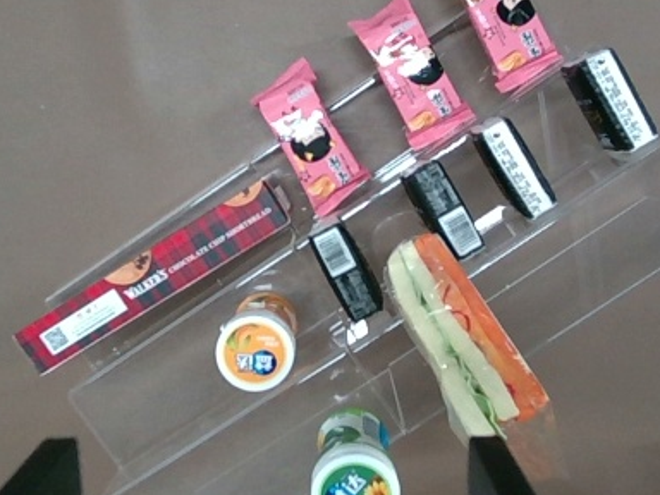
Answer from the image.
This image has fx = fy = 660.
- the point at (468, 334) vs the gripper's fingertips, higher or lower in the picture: Higher.
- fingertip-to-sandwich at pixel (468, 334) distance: 11 inches.
